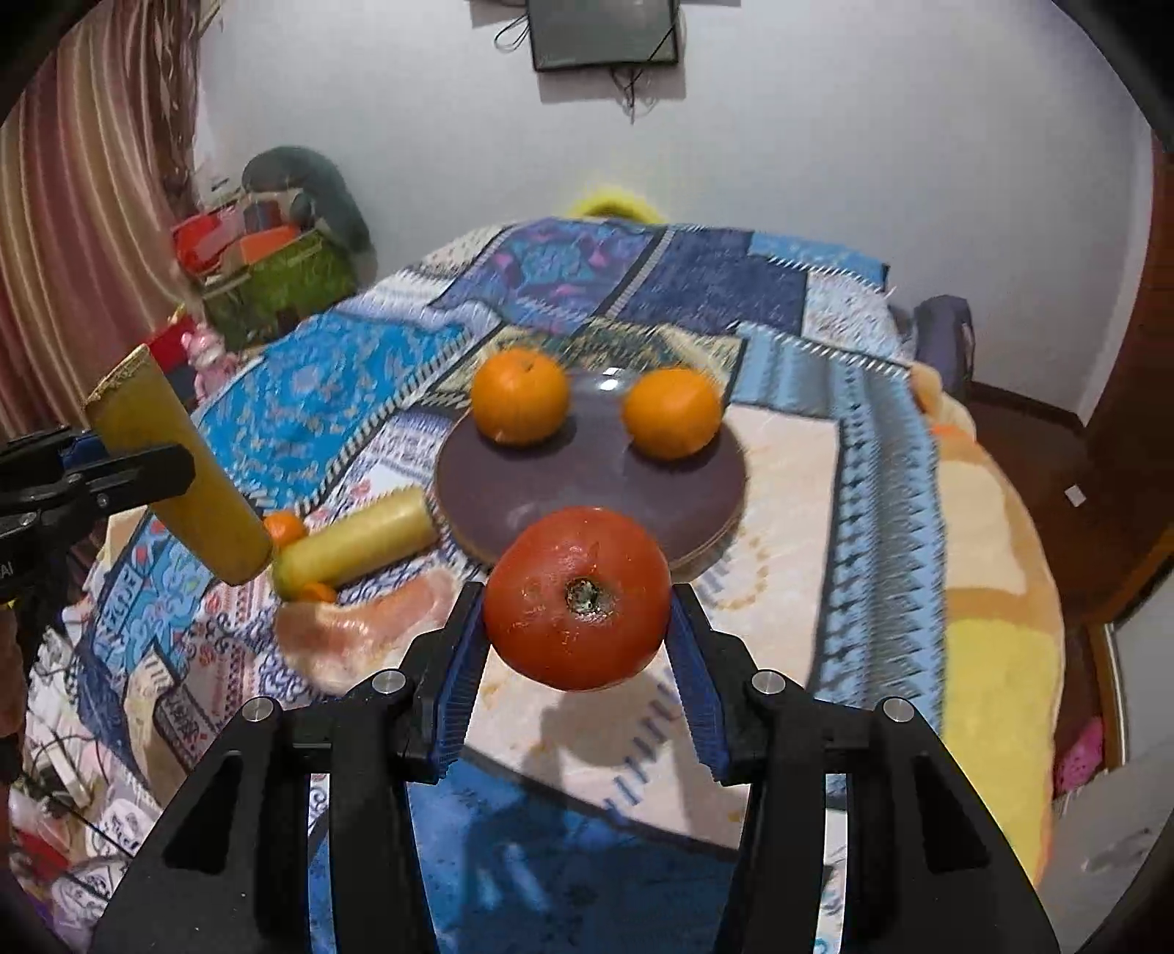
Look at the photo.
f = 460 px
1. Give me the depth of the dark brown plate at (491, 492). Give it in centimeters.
Depth: 28.0 cm.
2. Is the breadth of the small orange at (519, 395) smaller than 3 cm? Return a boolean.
False
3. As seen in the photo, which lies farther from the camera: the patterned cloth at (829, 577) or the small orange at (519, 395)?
I'd go with the small orange.
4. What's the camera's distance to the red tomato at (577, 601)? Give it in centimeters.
9.5 cm.
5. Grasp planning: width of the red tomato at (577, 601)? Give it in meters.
Probably around 0.043 m.
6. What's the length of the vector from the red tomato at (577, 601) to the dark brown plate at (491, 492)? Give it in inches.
Straight line: 7.6 in.
